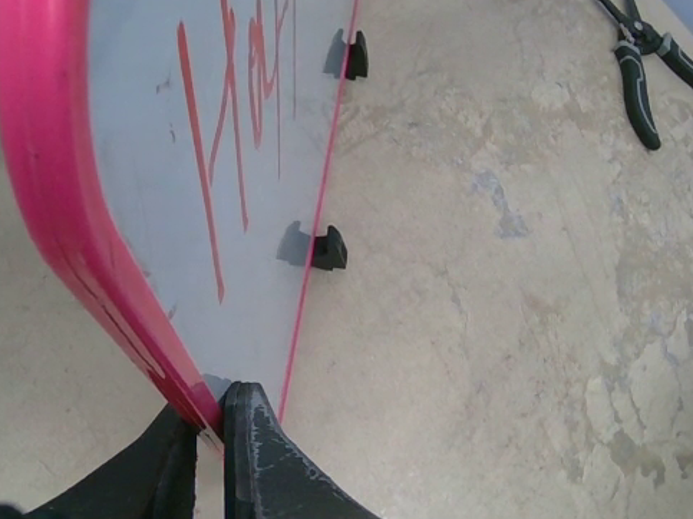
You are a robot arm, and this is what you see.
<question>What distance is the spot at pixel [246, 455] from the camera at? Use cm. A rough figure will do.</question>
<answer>9</answer>
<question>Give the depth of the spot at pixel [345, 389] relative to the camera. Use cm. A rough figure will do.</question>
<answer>36</answer>
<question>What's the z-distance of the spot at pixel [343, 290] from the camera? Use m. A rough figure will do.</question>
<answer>0.38</answer>
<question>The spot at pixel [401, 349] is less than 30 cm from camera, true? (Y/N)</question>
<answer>N</answer>
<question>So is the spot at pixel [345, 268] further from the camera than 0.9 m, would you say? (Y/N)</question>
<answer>N</answer>
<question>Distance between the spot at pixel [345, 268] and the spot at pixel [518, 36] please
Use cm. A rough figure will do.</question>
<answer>29</answer>
